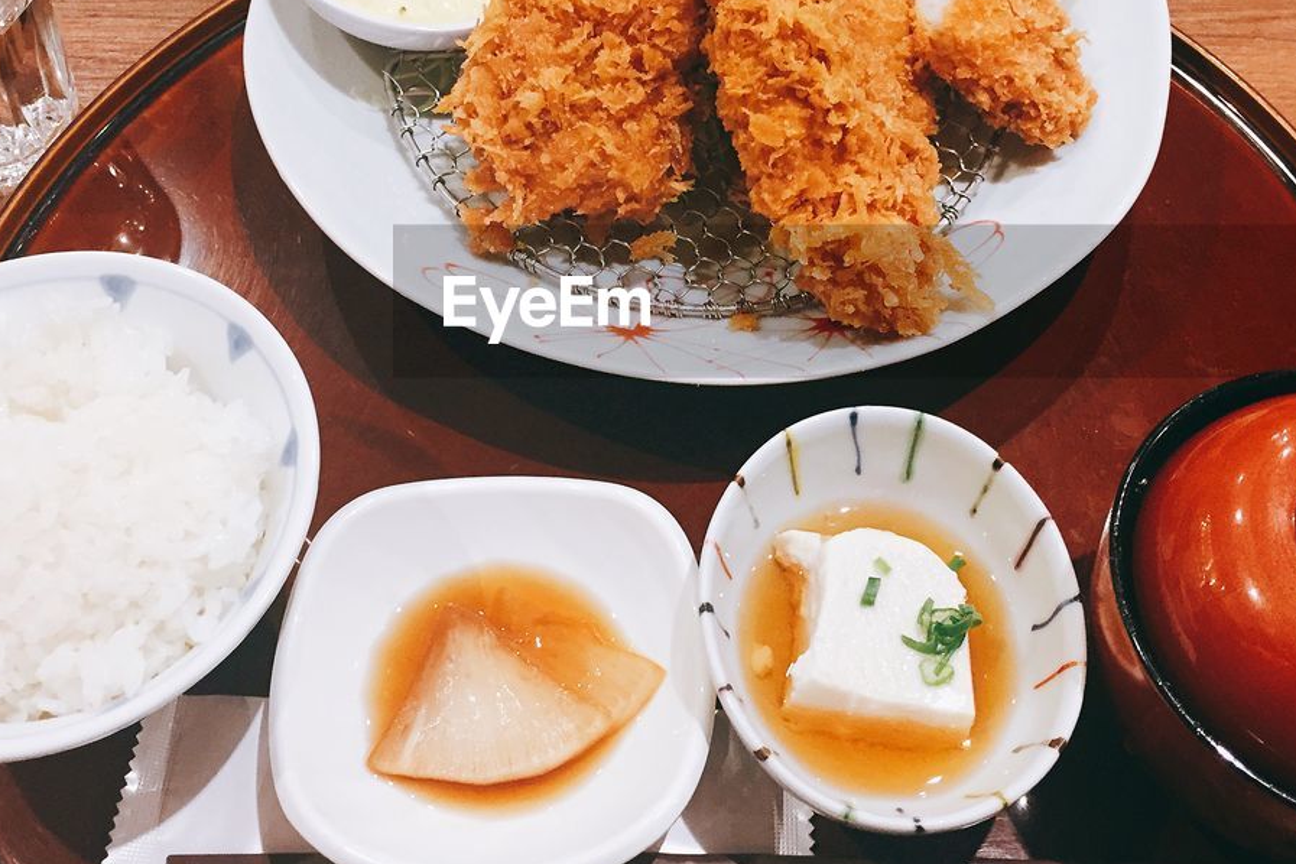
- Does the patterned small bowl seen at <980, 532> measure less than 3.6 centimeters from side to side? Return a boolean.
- false
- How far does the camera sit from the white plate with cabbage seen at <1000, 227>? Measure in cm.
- 42.6 centimeters
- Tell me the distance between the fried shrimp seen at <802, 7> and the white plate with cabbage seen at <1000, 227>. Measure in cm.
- 7.4 centimeters
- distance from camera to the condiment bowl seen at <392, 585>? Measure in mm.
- 379 millimeters
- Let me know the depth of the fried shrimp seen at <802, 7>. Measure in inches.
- 16.2 inches
